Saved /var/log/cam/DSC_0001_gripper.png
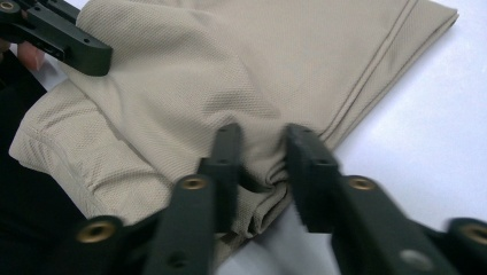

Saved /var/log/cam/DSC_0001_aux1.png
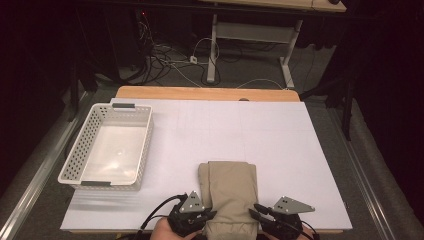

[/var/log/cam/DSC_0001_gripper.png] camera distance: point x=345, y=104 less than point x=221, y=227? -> No.
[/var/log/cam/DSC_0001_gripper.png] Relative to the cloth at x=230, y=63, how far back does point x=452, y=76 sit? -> The distance from the camera to point x=452, y=76 minus the distance to the cloth at x=230, y=63 comes out to 2.4 centimetres.
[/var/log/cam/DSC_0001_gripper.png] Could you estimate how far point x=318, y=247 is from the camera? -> Measured from the camera, point x=318, y=247 is 9.9 centimetres away.
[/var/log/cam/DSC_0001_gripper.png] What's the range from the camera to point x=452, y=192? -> In camera coordinates, point x=452, y=192 has a depth of 10.5 centimetres.
